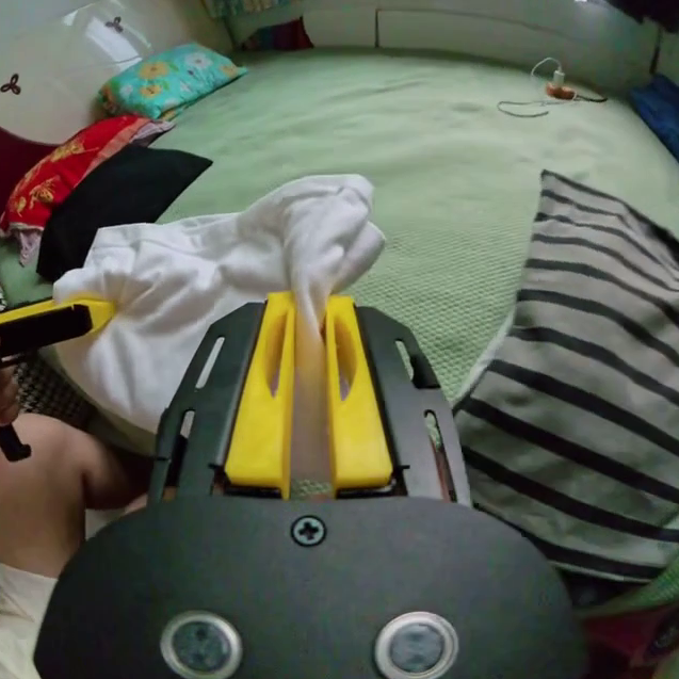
Query: Quick one: depth of the surface at (360, 456)?
(1) 6.8 cm
(2) 4.1 cm
Result: (1)
Query: Tell me how far into the scene the surface at (454, 237) sits, measured from the camera.
(1) 37.7 cm
(2) 117.3 cm
(3) 207.0 cm
(4) 66.5 cm
Result: (1)
Query: depth of the surface at (204, 158)
(1) 54.3 cm
(2) 105.3 cm
Result: (1)
Query: Give the depth of the surface at (474, 108) relative to the camera.
(1) 33.3 cm
(2) 106.2 cm
(3) 59.5 cm
Result: (3)
Query: Depth check: which is nearer the camera, the surface at (392, 278) or the surface at (443, 149)?
(1) the surface at (443, 149)
(2) the surface at (392, 278)
Result: (2)
Query: Depth to the surface at (533, 200), please.
(1) 39.5 cm
(2) 22.1 cm
Result: (1)
